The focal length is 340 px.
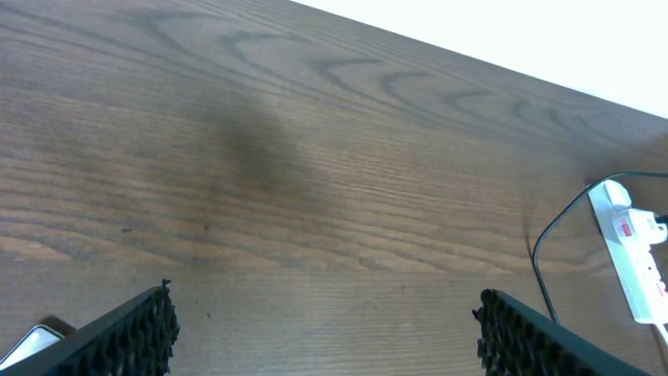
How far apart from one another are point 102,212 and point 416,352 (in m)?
0.306

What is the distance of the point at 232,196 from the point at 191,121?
0.284 feet

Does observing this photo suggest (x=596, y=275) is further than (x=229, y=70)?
Yes

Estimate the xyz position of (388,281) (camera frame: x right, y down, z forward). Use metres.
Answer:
(0.053, 0.095, 0.346)

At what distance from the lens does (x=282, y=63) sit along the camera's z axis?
402mm

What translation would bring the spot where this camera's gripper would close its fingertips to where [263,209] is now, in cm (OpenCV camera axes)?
(-6.9, -1.4, 22.9)

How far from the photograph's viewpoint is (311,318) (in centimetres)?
30.2

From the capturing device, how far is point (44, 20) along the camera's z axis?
0.314m

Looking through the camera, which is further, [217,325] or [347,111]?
[347,111]

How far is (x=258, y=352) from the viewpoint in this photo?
0.905 ft

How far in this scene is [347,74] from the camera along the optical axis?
0.435 meters

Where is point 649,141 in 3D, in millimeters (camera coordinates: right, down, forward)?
(647, -97, 693)

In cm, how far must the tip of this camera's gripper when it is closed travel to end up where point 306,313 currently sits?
22.3

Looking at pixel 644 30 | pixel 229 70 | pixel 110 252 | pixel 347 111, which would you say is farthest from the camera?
pixel 644 30

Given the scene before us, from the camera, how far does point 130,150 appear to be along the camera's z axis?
0.299 meters

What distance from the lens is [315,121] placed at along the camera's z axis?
1.271 feet

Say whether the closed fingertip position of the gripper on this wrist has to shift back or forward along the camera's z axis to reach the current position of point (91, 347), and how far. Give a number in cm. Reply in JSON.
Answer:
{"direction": "back", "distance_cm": 3.1}

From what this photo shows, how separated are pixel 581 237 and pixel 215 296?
0.505 m

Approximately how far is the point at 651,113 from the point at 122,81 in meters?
1.001

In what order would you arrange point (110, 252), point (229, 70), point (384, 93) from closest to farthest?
1. point (110, 252)
2. point (229, 70)
3. point (384, 93)

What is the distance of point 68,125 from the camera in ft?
0.942

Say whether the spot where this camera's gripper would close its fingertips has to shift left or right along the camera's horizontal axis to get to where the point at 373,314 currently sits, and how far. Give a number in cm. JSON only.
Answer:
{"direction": "right", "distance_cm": 3.6}

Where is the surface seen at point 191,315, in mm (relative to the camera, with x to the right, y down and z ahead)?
(-115, 101, 268)

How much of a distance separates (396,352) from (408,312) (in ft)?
0.131

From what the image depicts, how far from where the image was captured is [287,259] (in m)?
0.315

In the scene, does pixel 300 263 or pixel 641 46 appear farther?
pixel 641 46

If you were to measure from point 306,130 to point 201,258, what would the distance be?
6.86 inches
